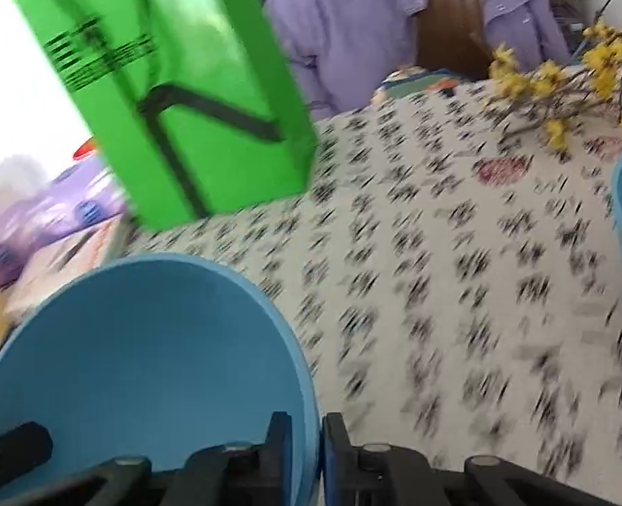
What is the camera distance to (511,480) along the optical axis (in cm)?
7.7

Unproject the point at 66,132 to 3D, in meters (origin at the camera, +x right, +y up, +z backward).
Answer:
(-1.465, 0.762, -2.724)

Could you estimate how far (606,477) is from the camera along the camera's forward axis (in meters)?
0.17

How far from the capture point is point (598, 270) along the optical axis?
25.2cm

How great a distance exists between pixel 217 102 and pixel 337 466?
335 millimetres

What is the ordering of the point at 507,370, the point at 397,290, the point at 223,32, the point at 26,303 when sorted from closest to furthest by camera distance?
the point at 507,370
the point at 397,290
the point at 223,32
the point at 26,303

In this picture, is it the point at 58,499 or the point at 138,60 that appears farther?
the point at 138,60

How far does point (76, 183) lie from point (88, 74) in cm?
16.7

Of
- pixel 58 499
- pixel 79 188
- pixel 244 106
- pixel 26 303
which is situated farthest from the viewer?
pixel 79 188

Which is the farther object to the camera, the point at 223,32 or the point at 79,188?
the point at 79,188

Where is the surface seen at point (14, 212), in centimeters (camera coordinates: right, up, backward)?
(-34.0, 5.5, -50.5)

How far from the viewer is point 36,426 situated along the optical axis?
0.17m

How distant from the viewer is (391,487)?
0.08m

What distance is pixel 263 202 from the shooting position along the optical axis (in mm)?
434

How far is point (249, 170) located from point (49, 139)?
2.89 m

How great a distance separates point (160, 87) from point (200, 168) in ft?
0.26

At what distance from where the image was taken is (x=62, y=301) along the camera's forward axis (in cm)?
17.5

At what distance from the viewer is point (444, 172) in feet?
1.23

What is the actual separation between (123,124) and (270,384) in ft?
1.03

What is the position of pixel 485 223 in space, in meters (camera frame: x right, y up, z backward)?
(0.114, 0.021, -0.315)

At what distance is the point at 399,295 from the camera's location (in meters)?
0.29

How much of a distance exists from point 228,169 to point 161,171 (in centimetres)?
6.3

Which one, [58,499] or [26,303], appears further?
[26,303]
